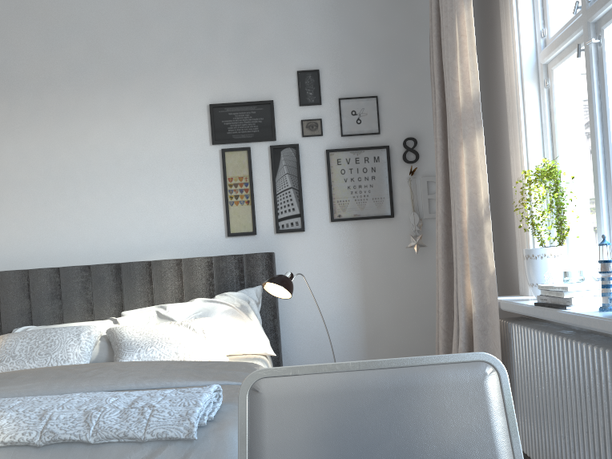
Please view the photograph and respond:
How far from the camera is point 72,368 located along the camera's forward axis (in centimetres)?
281

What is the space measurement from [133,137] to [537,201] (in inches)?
91.5

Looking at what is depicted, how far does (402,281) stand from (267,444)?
3.08m

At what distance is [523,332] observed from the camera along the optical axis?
9.26ft

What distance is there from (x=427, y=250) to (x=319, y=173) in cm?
77

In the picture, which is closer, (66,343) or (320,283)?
(66,343)

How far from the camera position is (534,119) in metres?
3.10

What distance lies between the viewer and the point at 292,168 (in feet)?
13.5

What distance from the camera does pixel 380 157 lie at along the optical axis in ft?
13.5

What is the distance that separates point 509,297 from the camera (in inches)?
122

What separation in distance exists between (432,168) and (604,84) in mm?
1641

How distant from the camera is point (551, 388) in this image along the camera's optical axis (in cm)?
251

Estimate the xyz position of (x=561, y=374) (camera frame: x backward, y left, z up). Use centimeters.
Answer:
(-239, -88, -50)

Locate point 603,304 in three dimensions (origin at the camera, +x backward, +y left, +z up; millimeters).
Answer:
(-2123, -906, -229)

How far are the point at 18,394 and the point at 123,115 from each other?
197 cm

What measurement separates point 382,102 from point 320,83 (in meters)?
0.37

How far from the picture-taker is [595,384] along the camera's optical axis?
2.13 m

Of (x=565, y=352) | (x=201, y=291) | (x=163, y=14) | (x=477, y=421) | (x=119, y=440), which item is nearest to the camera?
(x=477, y=421)

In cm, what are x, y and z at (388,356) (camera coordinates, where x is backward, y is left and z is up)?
(-405, -48, -74)

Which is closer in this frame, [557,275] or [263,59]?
[557,275]

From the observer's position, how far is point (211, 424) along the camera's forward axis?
6.47 feet

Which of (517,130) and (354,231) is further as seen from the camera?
(354,231)

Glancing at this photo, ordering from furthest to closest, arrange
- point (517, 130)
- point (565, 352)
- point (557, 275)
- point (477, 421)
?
point (517, 130) > point (557, 275) > point (565, 352) > point (477, 421)
